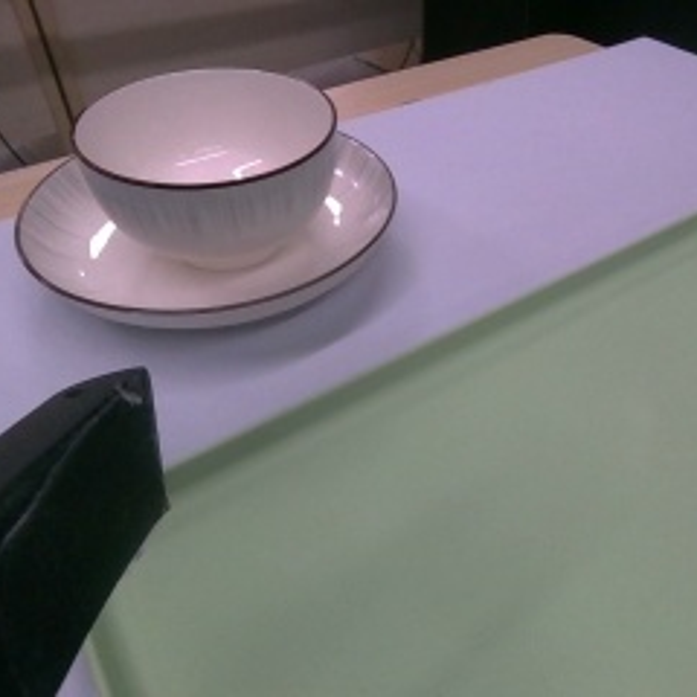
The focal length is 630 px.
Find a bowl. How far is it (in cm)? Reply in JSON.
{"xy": [204, 143], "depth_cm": 32.6}
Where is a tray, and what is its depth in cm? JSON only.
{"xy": [474, 532], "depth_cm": 21.3}
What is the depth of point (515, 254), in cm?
33.4
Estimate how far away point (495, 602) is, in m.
0.196
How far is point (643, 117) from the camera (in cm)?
45.9
